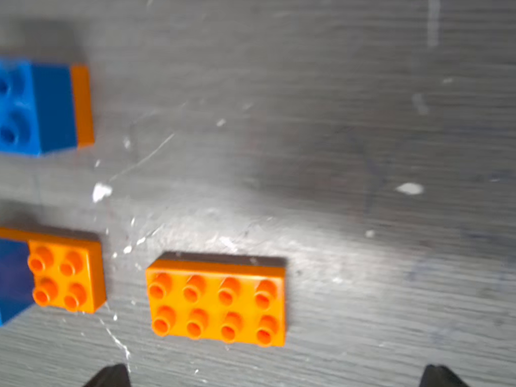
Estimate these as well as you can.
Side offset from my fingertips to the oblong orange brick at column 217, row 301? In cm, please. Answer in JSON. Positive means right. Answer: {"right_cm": -3.0}
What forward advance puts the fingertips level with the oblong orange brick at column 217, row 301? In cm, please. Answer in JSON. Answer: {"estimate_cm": 4.7}
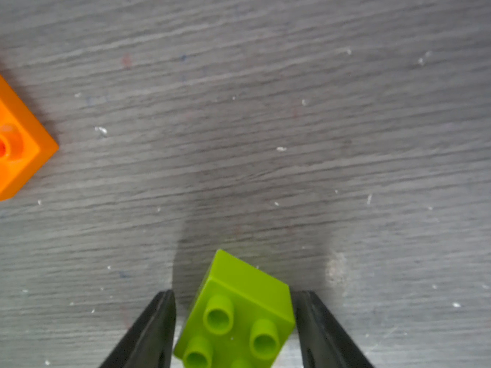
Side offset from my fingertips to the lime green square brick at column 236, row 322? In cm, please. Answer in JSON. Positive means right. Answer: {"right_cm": -0.3}
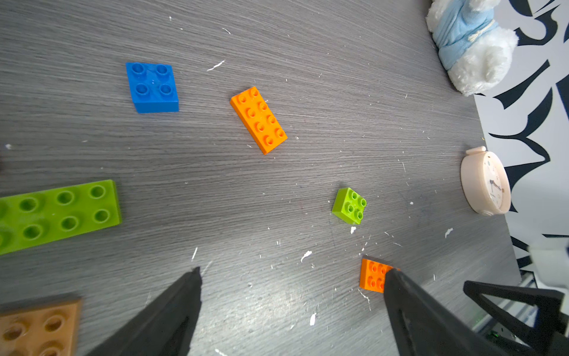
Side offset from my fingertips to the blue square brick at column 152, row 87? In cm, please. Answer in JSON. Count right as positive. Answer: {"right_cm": -11.1}
